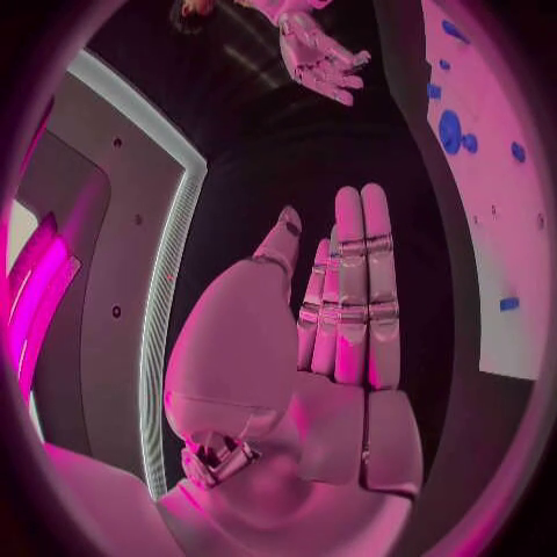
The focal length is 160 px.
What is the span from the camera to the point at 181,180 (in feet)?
4.01

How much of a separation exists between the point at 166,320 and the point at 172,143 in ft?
4.10

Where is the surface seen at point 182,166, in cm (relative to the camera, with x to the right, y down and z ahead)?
(-95.4, -87.1, 120.0)

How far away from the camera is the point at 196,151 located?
1249 millimetres

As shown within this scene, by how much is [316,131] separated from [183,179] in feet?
4.07

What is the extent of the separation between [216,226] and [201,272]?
0.29m

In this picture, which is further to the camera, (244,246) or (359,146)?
(244,246)

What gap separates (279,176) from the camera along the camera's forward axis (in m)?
0.88

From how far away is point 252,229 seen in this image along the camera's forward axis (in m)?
0.91

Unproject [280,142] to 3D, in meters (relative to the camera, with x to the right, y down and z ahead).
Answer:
(-0.011, -0.760, 0.940)

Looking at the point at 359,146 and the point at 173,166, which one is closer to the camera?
the point at 359,146

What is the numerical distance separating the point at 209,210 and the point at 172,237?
0.37 m

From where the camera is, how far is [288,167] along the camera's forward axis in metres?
0.86

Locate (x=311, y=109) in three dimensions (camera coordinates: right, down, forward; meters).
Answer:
(0.201, -0.919, 0.823)

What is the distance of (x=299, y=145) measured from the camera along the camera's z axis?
0.85 m

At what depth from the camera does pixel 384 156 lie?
1.909 feet

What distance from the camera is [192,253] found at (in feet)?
3.81

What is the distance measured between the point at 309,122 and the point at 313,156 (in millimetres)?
283

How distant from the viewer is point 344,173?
679 mm

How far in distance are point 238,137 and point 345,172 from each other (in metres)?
1.03

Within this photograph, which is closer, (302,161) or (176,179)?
(302,161)
